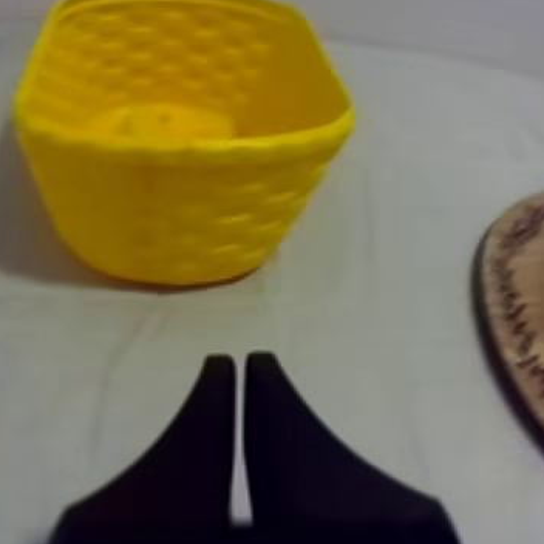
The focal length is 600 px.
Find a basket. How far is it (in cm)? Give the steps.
Position in the image: (175, 203)
Edge pixels: (17, 135), (350, 135)
Size in the image = 350 - 17 = 333 px
Real size ≈ 18.0 cm
Depth = focal length · real size / size in the image = 600 · 18.0 / 333 = 32.4 cm
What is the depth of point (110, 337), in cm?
34.9
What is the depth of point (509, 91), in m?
0.644
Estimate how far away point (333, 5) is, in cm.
63.8
